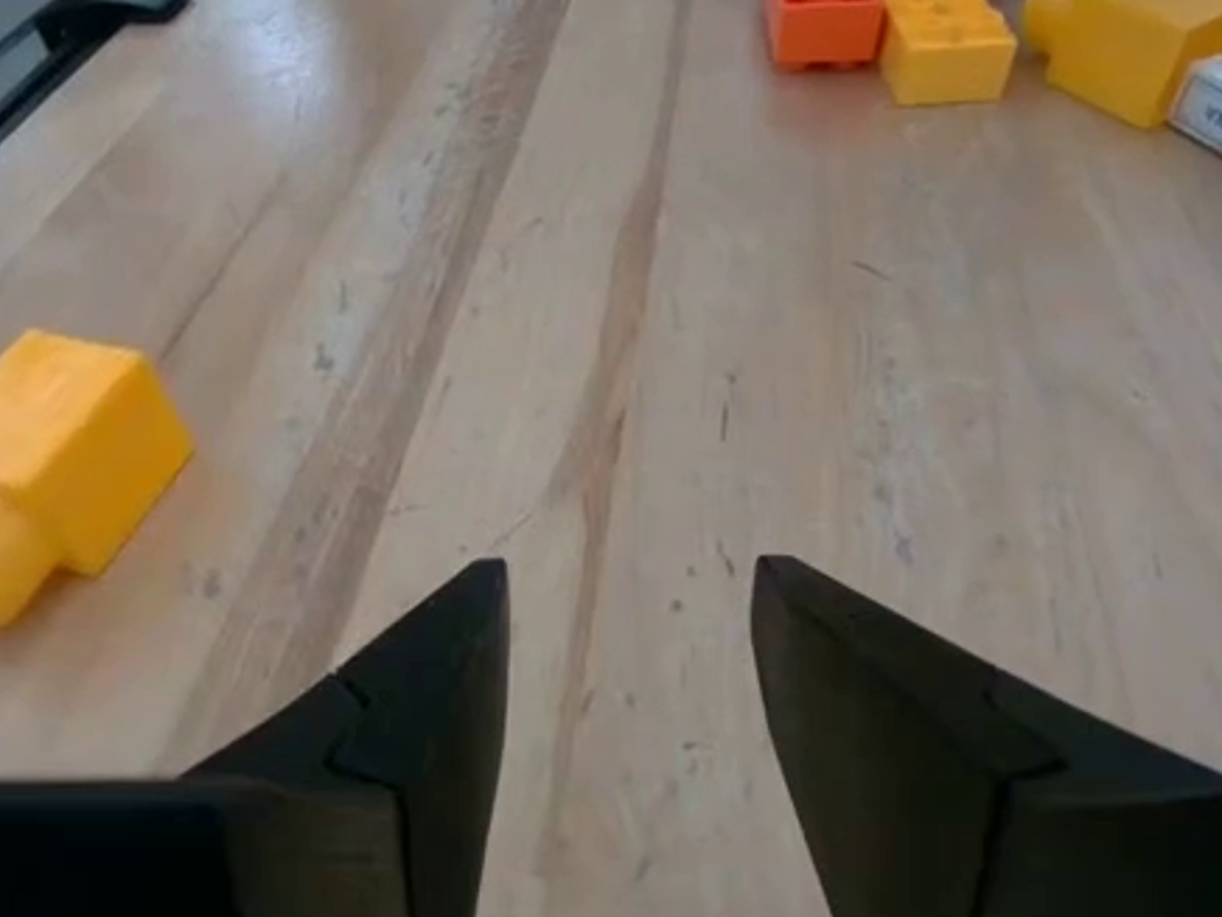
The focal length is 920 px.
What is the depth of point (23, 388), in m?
0.182
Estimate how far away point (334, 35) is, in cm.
35.2
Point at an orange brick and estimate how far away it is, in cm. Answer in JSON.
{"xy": [825, 9], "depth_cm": 28.8}
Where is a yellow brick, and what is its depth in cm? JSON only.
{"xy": [948, 40], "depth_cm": 27.3}
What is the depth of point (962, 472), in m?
0.190
